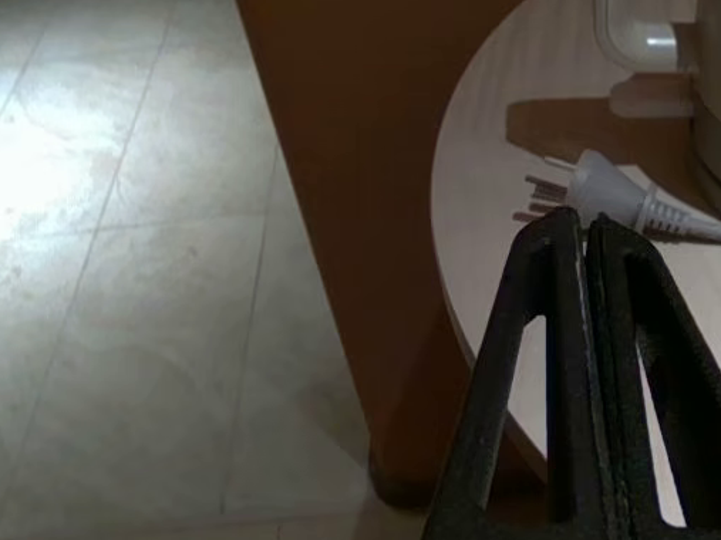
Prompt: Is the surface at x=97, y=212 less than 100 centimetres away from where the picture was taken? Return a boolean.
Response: False

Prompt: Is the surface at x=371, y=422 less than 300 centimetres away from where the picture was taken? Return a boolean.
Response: True

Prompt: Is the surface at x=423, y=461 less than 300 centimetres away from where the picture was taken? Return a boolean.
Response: True

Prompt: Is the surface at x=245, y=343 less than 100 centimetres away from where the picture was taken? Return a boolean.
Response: False

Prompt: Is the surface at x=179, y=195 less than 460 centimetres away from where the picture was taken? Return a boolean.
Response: True

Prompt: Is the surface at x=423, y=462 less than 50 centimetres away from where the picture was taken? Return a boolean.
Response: False

